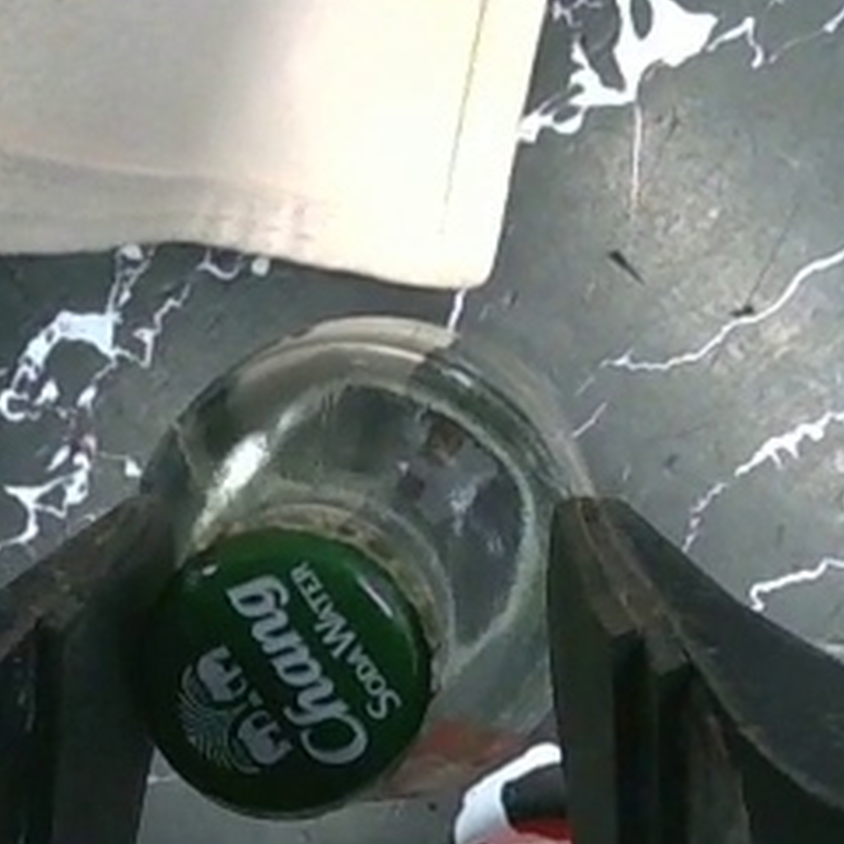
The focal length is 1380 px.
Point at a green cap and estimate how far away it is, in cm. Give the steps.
Pixel: (281, 653)
Edge pixels: (181, 773), (384, 570)
Apparent size = sqrt((384 - 181)**2 + (773 - 570)**2) = 287 px
True size ~ 2.8 cm
Distance = focal length * true size / apparent size = 1380 * 2.8 / 287 = 13.5 cm
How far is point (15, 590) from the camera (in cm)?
11.2
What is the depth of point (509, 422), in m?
0.17
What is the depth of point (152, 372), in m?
0.29
